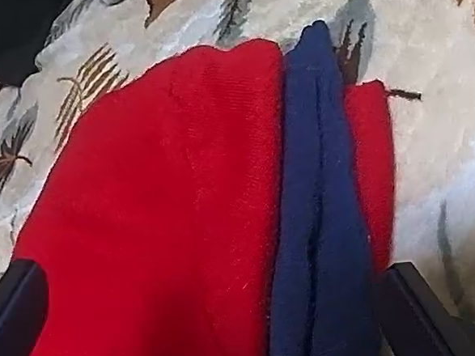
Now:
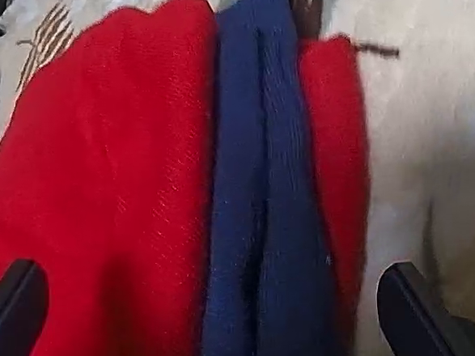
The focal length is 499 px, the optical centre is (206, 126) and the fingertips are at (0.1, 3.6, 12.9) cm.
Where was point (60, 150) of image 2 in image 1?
[135, 156]
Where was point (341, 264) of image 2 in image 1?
[376, 246]
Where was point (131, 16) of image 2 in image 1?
[211, 52]
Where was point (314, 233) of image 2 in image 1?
[358, 218]
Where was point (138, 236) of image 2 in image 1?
[218, 221]
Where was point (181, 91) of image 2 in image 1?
[258, 111]
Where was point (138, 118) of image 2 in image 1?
[221, 129]
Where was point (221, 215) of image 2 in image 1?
[290, 201]
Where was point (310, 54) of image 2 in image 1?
[352, 95]
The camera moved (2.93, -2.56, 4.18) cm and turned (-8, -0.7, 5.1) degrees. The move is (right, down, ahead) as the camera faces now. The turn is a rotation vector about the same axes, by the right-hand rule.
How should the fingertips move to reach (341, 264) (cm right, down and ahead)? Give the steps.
In image 1: (376, 246)
Lens distortion: significant, but it mostly cancels in the depth
With the camera's turn undone = (376, 246) rotated by (8, 0.7, -5.1) degrees = (386, 159)
Shift in y = 159 - 264 = -105 px
Pixels from centre = 159 - 126 = 33 px
Depth = (focal length * move down - pixels from centre * move ahead) / shift = (499 * (-2.56) - 33 * 4.18) / (-105) = (-1277.44 - 137.94) / (-105) = -1415.38 / (-105) = 13.5 cm
Right of the camera ~ 3.9 cm
Down from the camera ~ 4.0 cm
From the fingertips = (right, down, depth) - fingertips = (3.9, 4.0, 13.5) - (0.1, 3.6, 12.9) = (3.8, 0.4, 0.6) cm
Between the fingers? maybe
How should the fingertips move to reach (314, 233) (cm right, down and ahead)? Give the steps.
In image 1: (358, 218)
Lens distortion: small
With the camera's turn undone = (358, 218) rotated by (8, 0.7, -5.1) degrees = (367, 134)
Shift in y = 134 - 233 = -99 px
Pixels from centre = 134 - 126 = 8 px
Depth = (focal length * move down - pixels from centre * move ahead) / shift = (499 * (-2.56) - 8 * 4.18) / (-99) = (-1277.44 - 33.44) / (-99) = -1310.88 / (-99) = 13.2 cm
Right of the camera = (x - centre x) * depth / focal length = (314 - 206) * 13.2 / 499 = 2.9 cm
Down from the camera = (y - centre y) * depth / focal length = (233 - 126) * 13.2 / 499 = 2.8 cm
From the fingertips = (right, down, depth) - fingertips = (2.9, 2.8, 13.2) - (0.1, 3.6, 12.9) = (2.8, -0.8, 0.3) cm
Between the fingers? maybe
